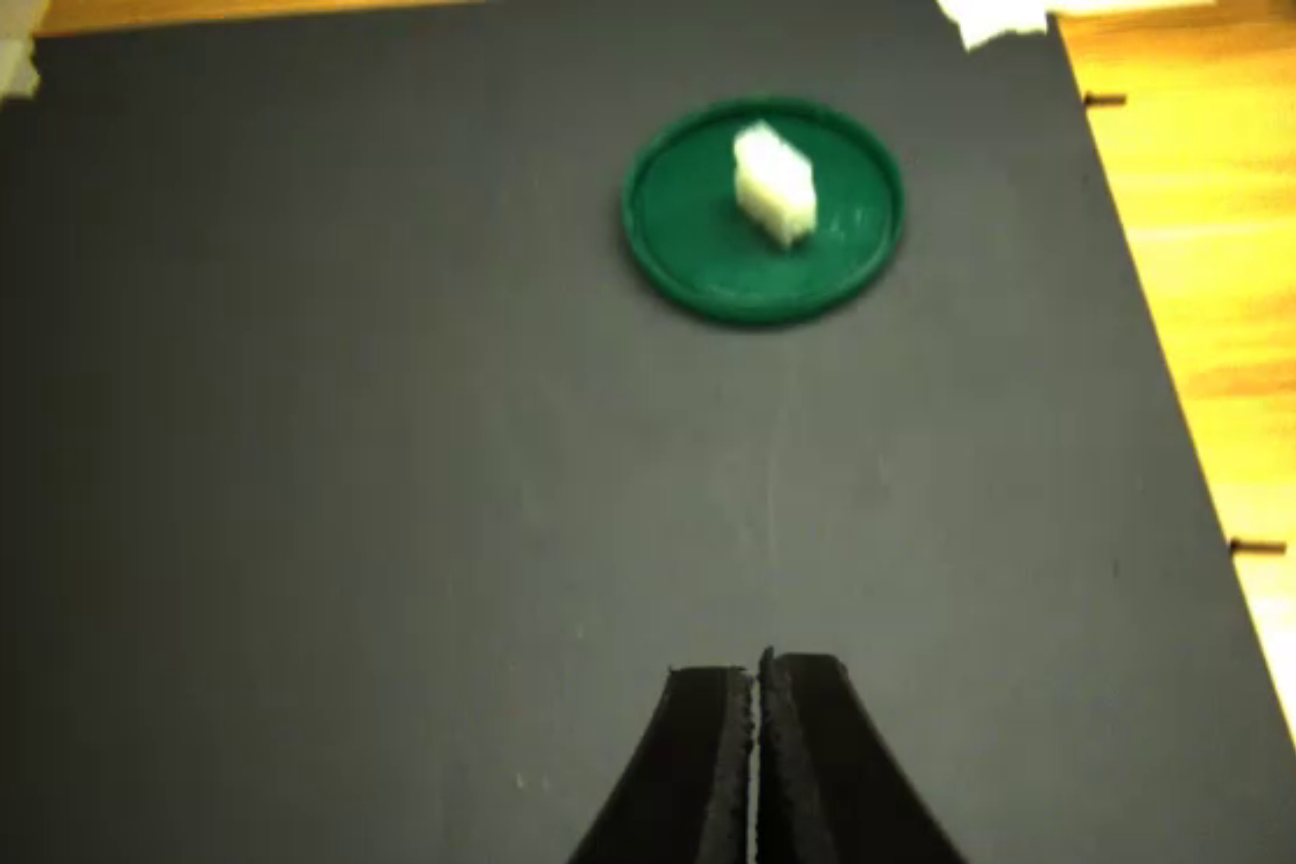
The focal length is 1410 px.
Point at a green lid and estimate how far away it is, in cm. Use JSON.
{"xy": [702, 250], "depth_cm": 40.8}
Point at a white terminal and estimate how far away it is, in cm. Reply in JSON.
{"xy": [775, 173], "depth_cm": 39.5}
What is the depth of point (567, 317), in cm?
39.9
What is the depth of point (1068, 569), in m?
0.351
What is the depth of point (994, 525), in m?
0.359
